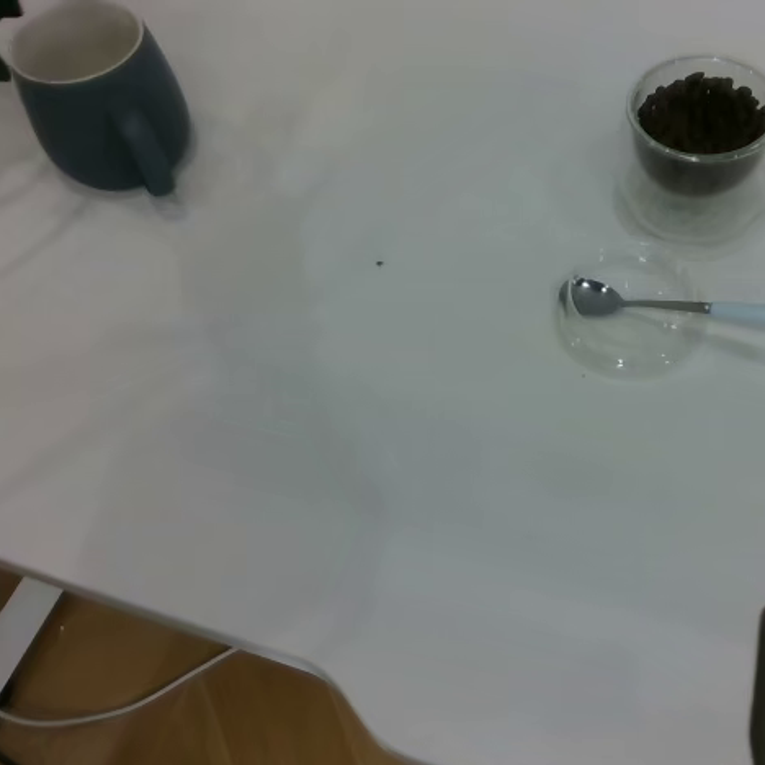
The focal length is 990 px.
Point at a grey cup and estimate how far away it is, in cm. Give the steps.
Location: (98, 95)
Edge pixels: (34, 133), (172, 73)
Span in the image = √((172 − 34)² + (133 − 73)²) = 150 px
True span ≈ 9.0 cm
Depth = focal length × true span ÷ span in the image = 990 × 9.0 ÷ 150 = 59.4 cm
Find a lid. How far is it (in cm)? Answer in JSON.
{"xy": [630, 321], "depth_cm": 57.0}
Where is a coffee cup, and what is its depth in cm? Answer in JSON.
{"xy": [703, 144], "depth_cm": 56.3}
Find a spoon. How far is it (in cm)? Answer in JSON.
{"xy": [690, 306], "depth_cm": 57.4}
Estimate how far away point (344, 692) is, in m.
0.466
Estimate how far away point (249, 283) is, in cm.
59.5
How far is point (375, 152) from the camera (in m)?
0.648
